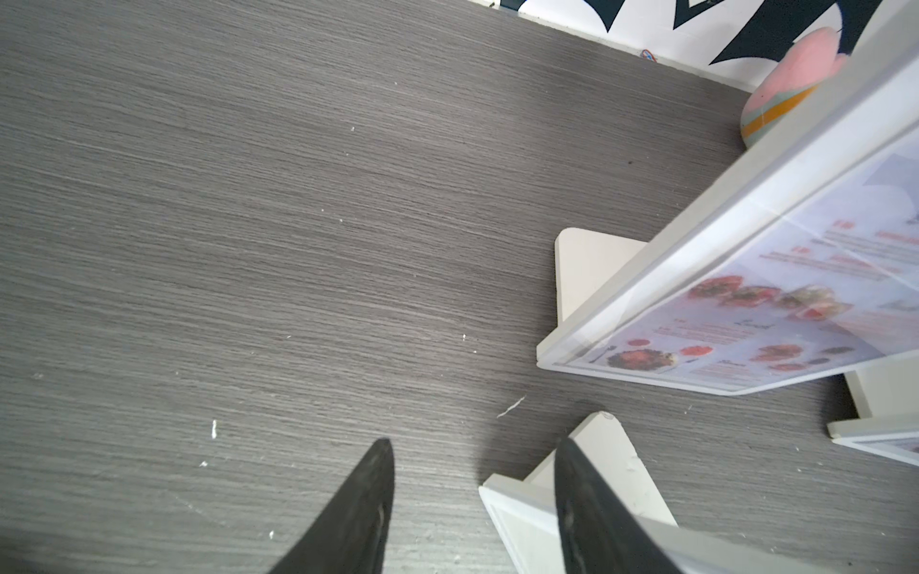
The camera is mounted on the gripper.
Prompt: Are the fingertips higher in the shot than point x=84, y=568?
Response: Yes.

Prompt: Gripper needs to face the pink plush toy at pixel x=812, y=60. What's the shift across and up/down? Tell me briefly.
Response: 0.276 m right and 0.116 m up, roughly.

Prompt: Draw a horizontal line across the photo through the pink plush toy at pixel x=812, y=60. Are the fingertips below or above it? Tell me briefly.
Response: The fingertips appear below the pink plush toy at pixel x=812, y=60 in the photo.

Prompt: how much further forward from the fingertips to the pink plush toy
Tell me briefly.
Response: Estimated 0.240 m.

